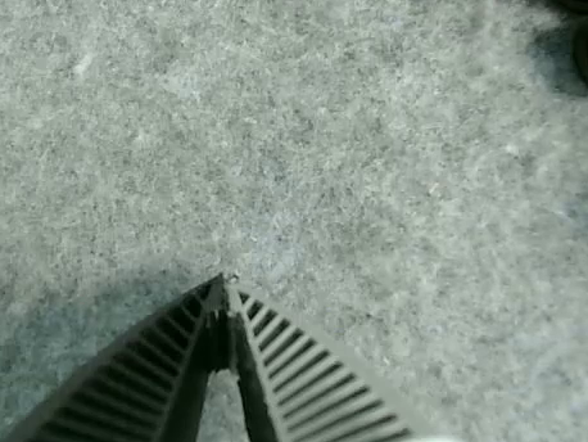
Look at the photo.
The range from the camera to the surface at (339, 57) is 14.2 centimeters.
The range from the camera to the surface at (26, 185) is 14.4 centimeters.
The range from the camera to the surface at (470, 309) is 13.5 centimeters.
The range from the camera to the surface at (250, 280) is 13.8 centimeters.
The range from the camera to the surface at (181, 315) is 11.5 centimeters.
